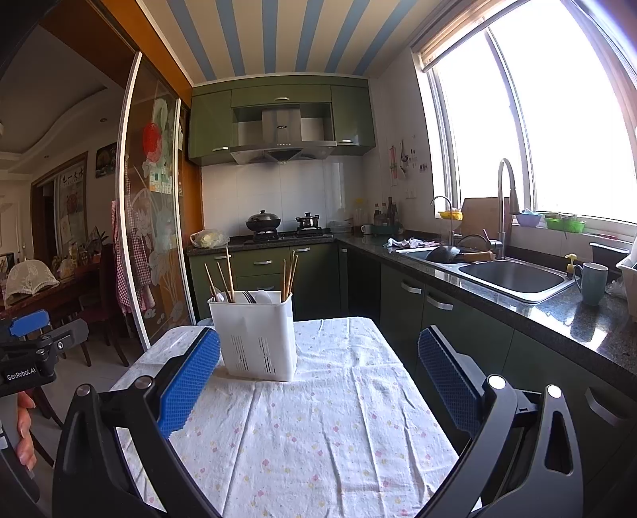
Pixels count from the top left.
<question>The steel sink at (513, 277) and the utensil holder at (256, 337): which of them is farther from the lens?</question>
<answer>the steel sink</answer>
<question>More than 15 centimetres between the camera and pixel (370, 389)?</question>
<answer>yes</answer>
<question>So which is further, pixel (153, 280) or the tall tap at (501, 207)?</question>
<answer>pixel (153, 280)</answer>
